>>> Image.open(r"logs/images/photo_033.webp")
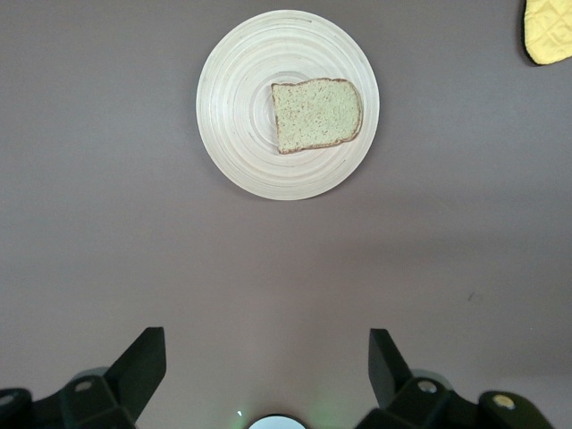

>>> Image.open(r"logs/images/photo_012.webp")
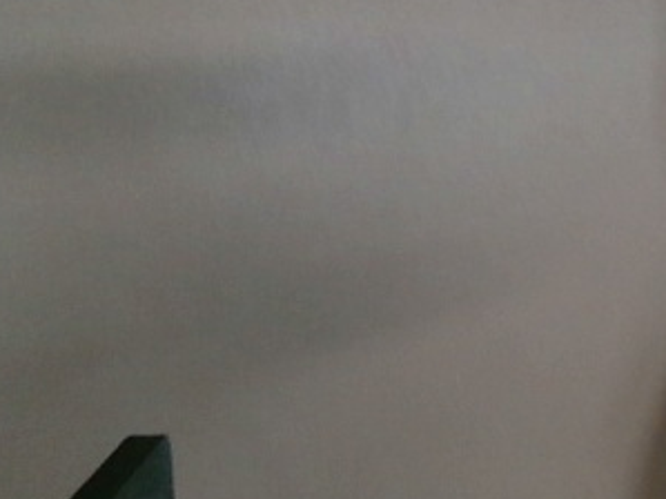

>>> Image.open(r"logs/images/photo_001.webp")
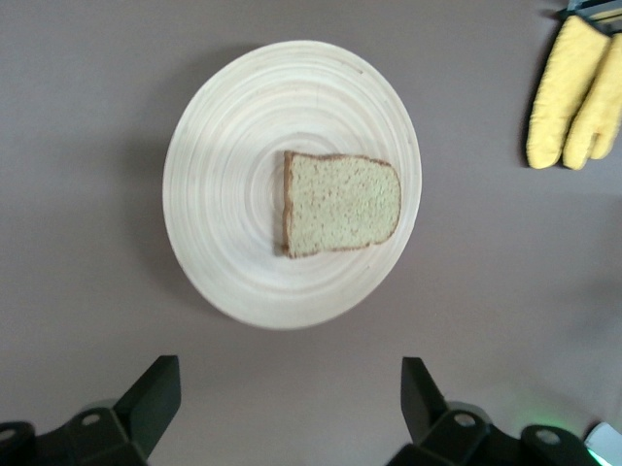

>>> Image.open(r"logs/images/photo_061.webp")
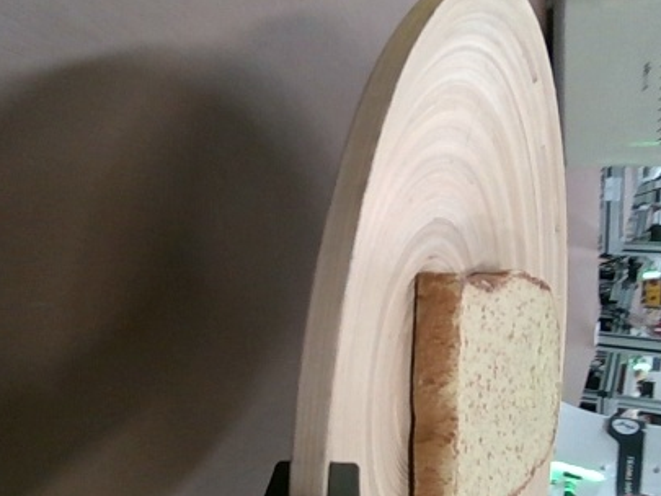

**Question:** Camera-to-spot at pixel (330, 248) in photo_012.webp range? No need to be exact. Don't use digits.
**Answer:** thirty-seven centimetres

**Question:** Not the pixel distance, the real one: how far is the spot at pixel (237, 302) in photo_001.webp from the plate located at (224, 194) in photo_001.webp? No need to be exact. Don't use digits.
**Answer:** twelve centimetres

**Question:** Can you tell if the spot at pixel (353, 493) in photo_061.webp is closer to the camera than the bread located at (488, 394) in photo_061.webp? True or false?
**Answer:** true

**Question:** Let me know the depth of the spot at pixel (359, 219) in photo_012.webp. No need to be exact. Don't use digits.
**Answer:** thirty-eight centimetres

